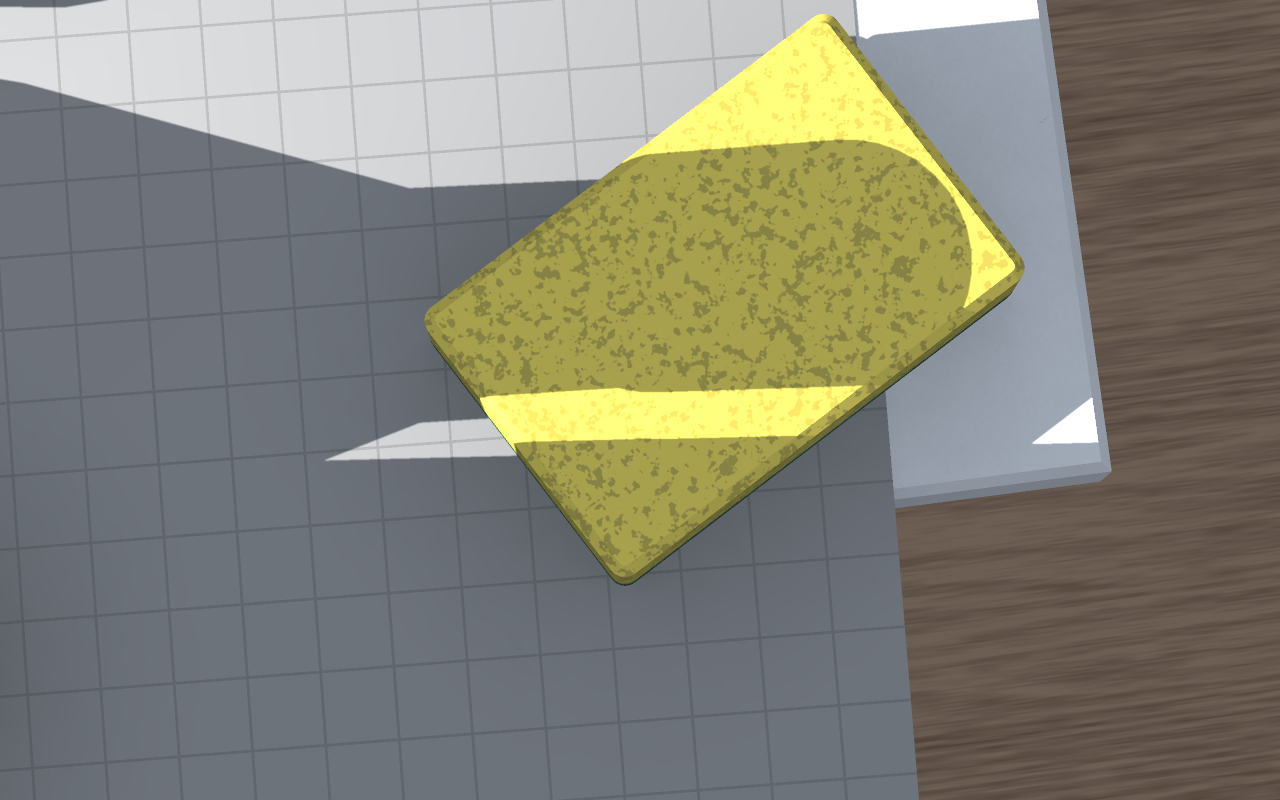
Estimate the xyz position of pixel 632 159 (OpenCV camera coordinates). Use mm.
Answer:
(-1, -45, 978)

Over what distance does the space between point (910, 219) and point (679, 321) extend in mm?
47

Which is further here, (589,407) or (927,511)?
(927,511)

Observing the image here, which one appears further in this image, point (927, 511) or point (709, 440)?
point (927, 511)

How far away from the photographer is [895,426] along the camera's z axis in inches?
39.56

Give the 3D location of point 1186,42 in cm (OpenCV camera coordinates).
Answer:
(17.6, -11.5, 167.8)

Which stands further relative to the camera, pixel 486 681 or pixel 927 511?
pixel 927 511

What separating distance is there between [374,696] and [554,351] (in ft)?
0.259

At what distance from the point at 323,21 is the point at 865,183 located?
11.4 centimetres

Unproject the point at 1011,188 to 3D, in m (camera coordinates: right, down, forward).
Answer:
(0.072, -0.041, 1.009)

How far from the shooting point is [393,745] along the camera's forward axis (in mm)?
998

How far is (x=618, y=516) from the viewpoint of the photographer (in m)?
0.971

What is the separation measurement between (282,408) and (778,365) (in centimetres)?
10.0

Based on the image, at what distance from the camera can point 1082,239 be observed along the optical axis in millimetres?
1672

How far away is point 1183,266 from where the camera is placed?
5.482 ft

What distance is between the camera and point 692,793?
0.998m

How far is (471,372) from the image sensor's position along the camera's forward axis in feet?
3.195

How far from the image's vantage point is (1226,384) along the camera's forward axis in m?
1.667

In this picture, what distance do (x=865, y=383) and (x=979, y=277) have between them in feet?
0.096

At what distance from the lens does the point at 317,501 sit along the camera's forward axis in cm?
100.3

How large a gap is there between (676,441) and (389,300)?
7.0cm
